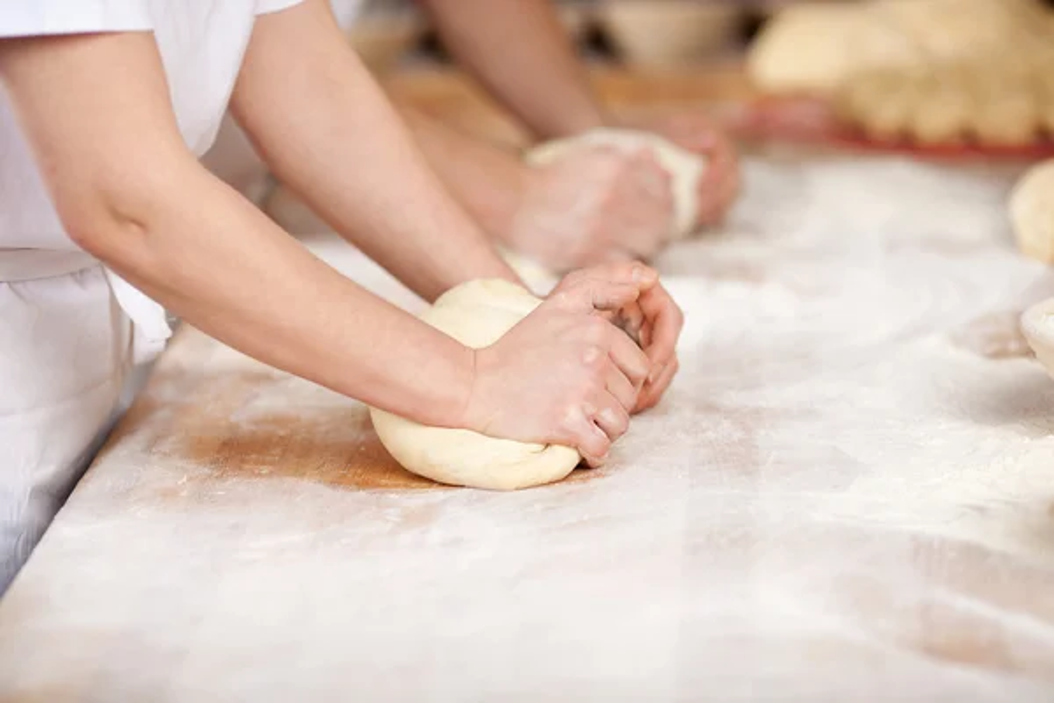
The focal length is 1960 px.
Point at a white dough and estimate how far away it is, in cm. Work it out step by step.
Position in the image: (464, 445)
Edge pixels: (475, 282), (475, 487)
Apparent span = 487 - 282 = 205 px
Actual span ~ 13.0 cm
Depth = focal length * actual span / apparent span = 1960 * 13.0 / 205 = 124.3 cm
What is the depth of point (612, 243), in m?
1.69
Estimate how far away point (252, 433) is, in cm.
134.5
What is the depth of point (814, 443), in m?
1.30
